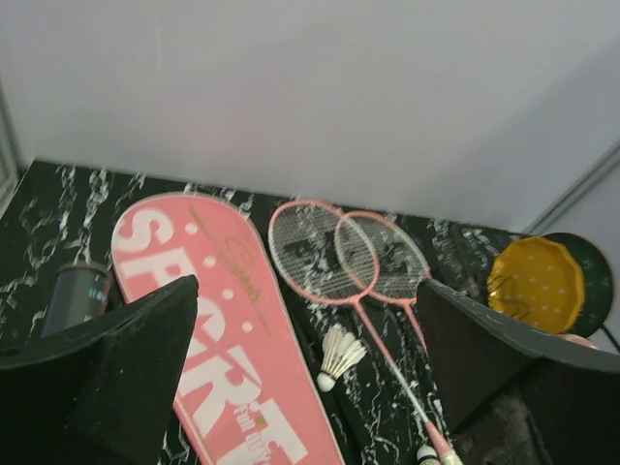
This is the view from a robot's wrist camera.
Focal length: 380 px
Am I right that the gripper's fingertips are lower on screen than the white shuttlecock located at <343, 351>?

No.

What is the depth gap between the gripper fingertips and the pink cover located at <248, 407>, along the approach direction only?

0.065 m.

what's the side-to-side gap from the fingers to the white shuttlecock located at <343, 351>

Right: 0.049 m.

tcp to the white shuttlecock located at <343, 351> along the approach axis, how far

0.155 m.

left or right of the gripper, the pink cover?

Left.

